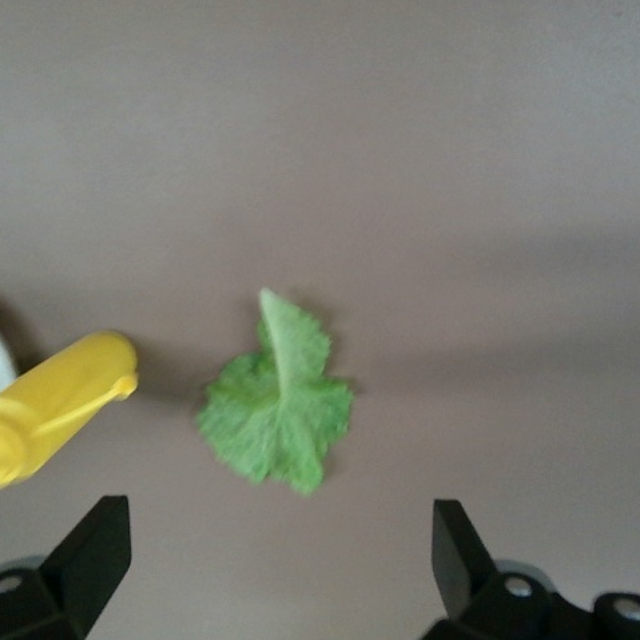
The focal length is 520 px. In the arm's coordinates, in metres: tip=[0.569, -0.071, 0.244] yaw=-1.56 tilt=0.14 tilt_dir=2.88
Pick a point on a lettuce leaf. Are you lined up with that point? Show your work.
Lettuce leaf: pixel (277, 408)
Going straight down, the gripper lands at: (312, 331)
Gap right in the image ≈ -0.028 m
Gap up in the image ≈ -0.060 m
Image right, in the arm's axes = (cos(yaw), sin(yaw)) = (cos(-1.56), sin(-1.56)) = (0.011, -1.000)
Image up, in the arm's axes = (-sin(yaw), cos(yaw)) = (1.000, 0.011)
Move = gap right × image right + gap up × image up = -0.028 × (0.011, -1.000) + (-0.060) × (1.000, 0.011) = (-0.060, 0.027) m
Goal = tip + move = (0.569, -0.071) + (-0.060, 0.027) = (0.509, -0.044) m
Distance to move = √((-0.060)² + 0.027²) = 0.066 m
Lined up (within 0.02 m)? 0.066 ≥ 0.02, so no
